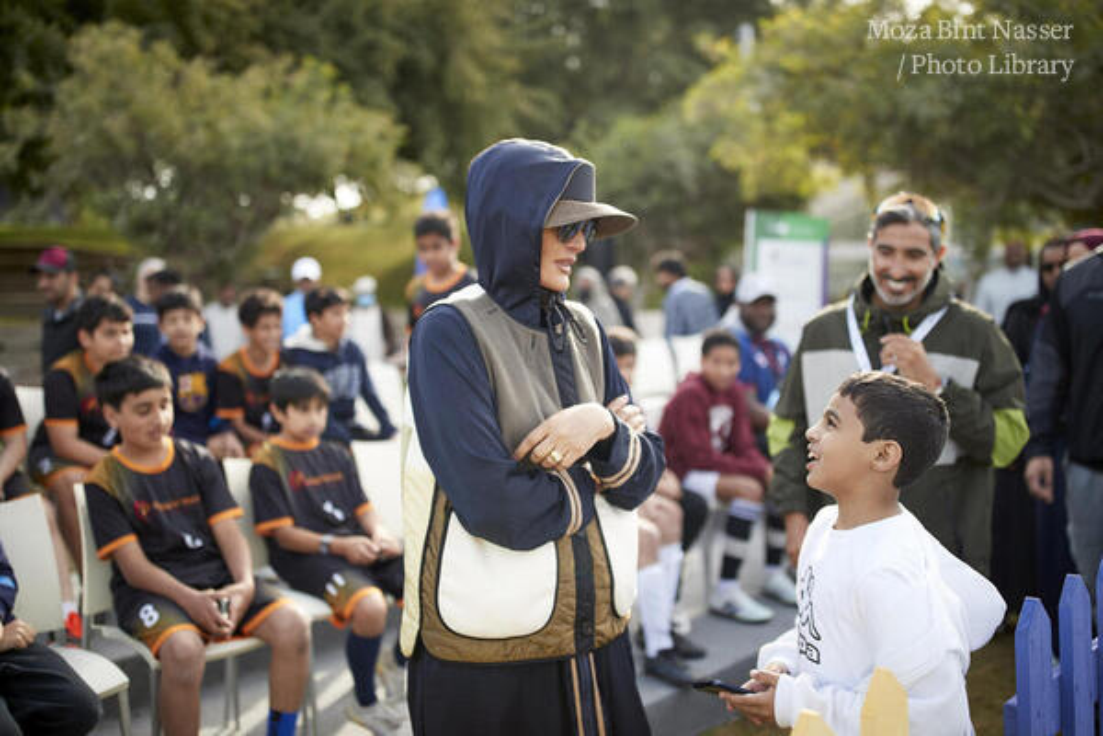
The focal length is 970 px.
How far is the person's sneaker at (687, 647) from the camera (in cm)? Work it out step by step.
Opposite edges: (672, 633), (705, 657)
Real size parallel to the image plane ≈ 18.9 cm
Size in pixels = √((705 - 672)² + (657 - 633)²) = 41 px
Depth = focal length × real size / size in pixels = 970 × 18.9 / 41 = 447.1 cm
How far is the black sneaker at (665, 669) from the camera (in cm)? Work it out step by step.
Opposite edges: (643, 656), (693, 678)
Real size parallel to the image plane ≈ 23.5 cm
Size in pixels = √((693 - 643)² + (678 - 656)²) = 55 px
Depth = focal length × real size / size in pixels = 970 × 23.5 / 55 = 414.5 cm
